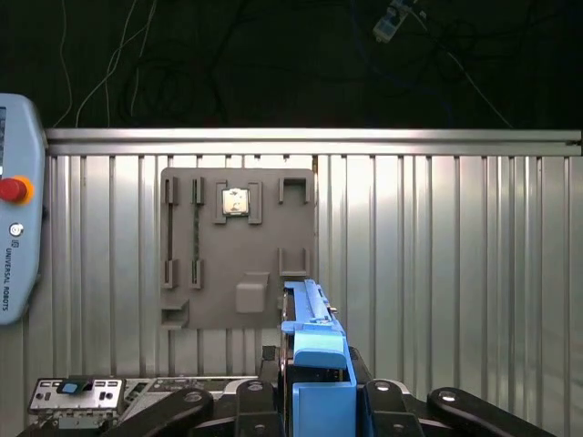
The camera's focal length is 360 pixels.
Guess how far the grey fixture plate near (237, 247) is from the lens. Measure in mm.

485

Guess how far the disk near (314, 332) is from the lens. Measure in mm.

137

Guess how far the ribbed metal table near (437, 274) is from the lens. Measure in mm.

500

Guess how far pixel (523, 13) is from the lens. Measure in mm.

1333

